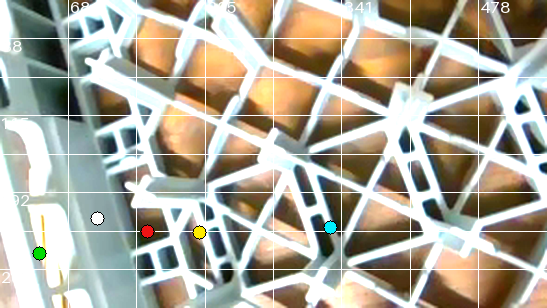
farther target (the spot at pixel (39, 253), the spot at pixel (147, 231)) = The spot at pixel (147, 231)
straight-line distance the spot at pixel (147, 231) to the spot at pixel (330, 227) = 95 mm
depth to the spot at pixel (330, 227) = 288 mm
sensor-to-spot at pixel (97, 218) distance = 285 mm
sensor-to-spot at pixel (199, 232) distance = 303 mm
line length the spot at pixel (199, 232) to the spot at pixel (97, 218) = 52 mm
